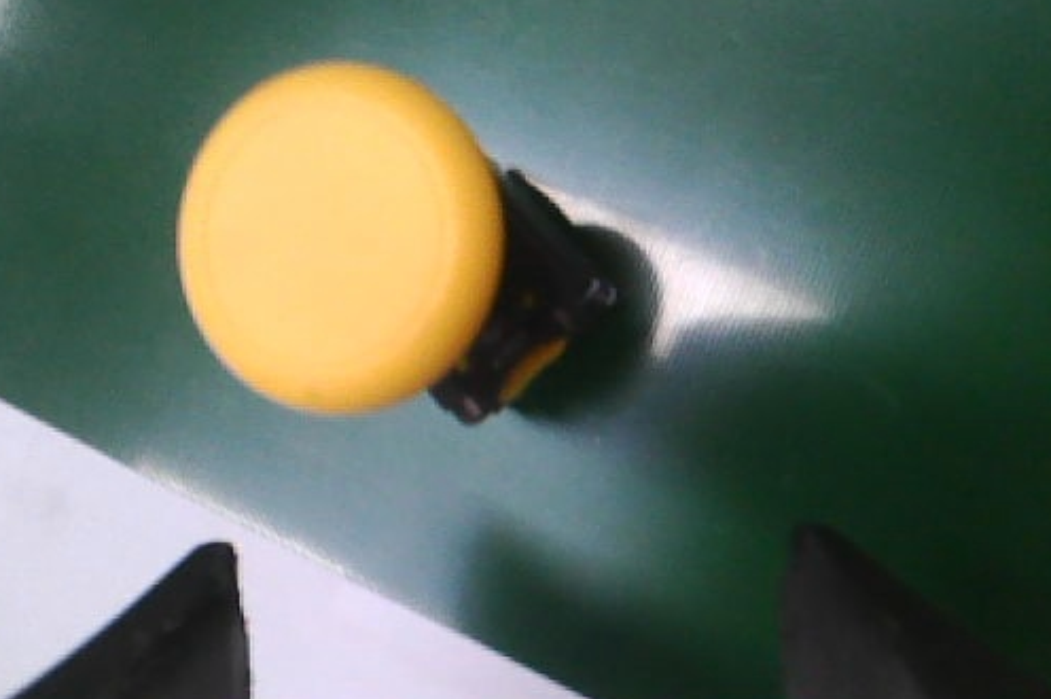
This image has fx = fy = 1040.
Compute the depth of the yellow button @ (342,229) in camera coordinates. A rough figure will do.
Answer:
4 inches
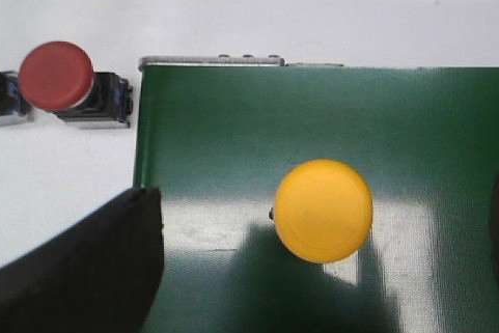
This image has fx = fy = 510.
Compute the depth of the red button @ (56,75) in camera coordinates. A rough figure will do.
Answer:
11 inches
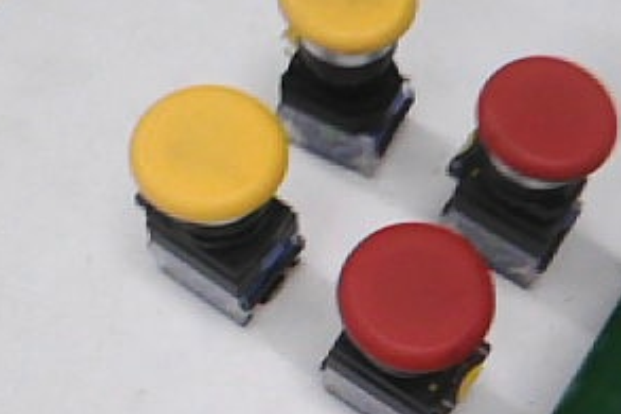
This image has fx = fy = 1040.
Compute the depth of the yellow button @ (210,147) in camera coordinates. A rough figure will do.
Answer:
10 inches
